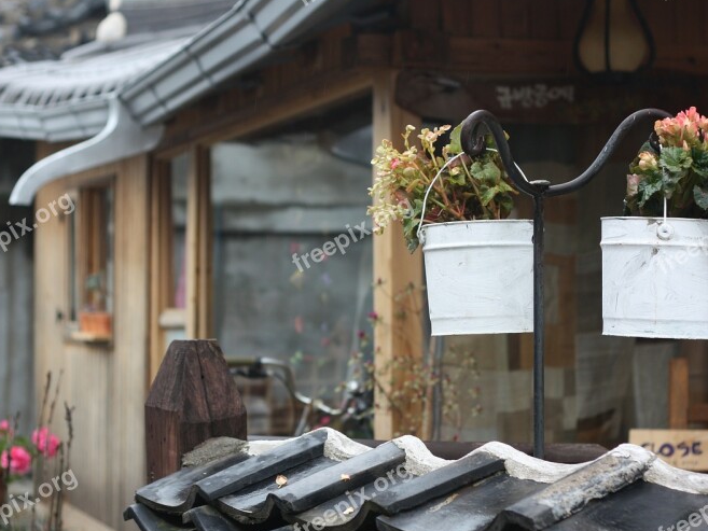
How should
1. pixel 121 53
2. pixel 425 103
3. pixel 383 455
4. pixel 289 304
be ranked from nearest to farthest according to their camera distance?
1. pixel 383 455
2. pixel 425 103
3. pixel 289 304
4. pixel 121 53

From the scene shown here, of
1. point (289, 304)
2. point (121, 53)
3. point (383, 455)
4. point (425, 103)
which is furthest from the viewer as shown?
point (121, 53)

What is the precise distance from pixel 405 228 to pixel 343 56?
8.05 feet

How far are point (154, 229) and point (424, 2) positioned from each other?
10.7ft

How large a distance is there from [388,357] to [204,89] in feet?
5.35

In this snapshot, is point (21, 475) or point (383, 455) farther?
point (21, 475)

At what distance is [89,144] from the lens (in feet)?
19.9

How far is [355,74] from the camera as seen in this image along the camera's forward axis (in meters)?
4.46

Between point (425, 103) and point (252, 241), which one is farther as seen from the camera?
point (252, 241)

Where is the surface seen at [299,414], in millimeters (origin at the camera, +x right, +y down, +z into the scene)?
(-338, 915, 6947)

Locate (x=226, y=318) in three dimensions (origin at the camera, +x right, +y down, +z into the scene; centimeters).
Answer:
(-81, 34, 722)

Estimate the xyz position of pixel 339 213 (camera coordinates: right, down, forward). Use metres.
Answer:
(-0.09, -0.32, 7.01)

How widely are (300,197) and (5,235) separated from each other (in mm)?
3142

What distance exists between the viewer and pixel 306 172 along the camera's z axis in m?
7.04

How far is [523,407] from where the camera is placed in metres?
4.57

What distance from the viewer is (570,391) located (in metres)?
4.67

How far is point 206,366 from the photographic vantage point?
235 cm

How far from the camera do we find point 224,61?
184 inches

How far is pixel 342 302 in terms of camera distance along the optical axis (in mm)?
6764

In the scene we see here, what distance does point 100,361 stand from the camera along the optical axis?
309 inches

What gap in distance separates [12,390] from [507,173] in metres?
8.37

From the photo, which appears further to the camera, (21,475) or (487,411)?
(21,475)

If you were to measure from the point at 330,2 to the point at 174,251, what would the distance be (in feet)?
12.6
